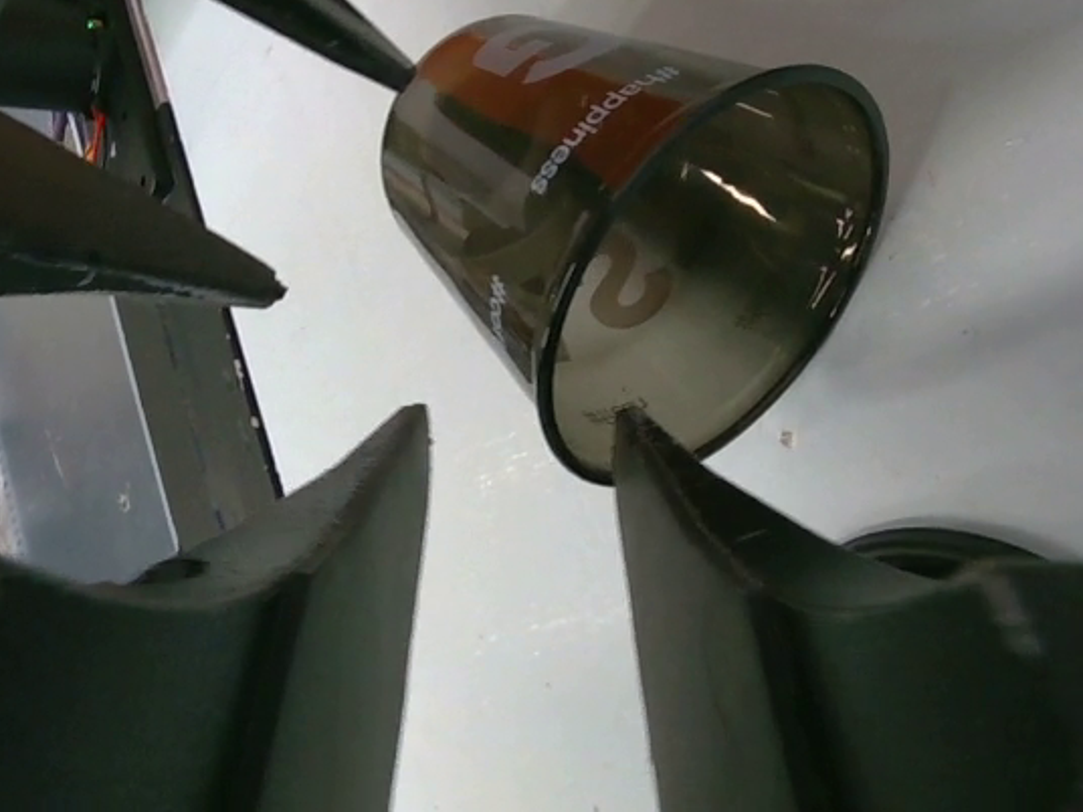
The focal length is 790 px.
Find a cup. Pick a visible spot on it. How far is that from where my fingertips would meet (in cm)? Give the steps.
Where the fingertips would meet: pixel (520, 421), depth: about 14.9 cm
Cup: pixel (649, 217), depth: about 19.3 cm
Forward = object depth - fingertip depth = 19.3 - 14.9 = 4.4 cm
Right of the fingertips: about 3.1 cm
Down from the fingertips: about -4.5 cm
Distance = sqrt(forward^2 + right^2 + down^2) = sqrt(4.4^2 + 3.1^2 + (-4.5)^2) = 7.0 cm
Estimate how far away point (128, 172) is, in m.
0.429
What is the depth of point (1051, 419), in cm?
15.3
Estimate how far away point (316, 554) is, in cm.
8.0
